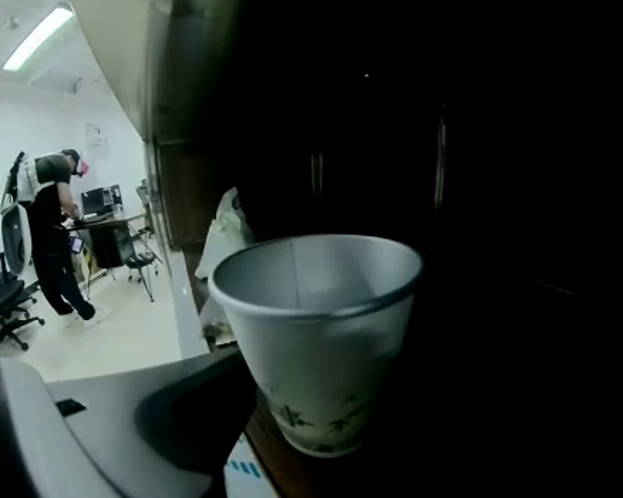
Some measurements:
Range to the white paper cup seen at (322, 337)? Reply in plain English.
Measured from the camera, the white paper cup seen at (322, 337) is 0.048 metres away.

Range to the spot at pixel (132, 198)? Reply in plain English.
Measured from the camera, the spot at pixel (132, 198) is 3.010 metres away.

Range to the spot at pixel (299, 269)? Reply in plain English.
Measured from the camera, the spot at pixel (299, 269) is 0.101 metres away.

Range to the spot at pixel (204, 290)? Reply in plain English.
Measured from the camera, the spot at pixel (204, 290) is 0.244 metres away.

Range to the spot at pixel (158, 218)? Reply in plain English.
Measured from the camera, the spot at pixel (158, 218) is 0.406 metres away.

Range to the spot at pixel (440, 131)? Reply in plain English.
Measured from the camera, the spot at pixel (440, 131) is 0.284 metres away.

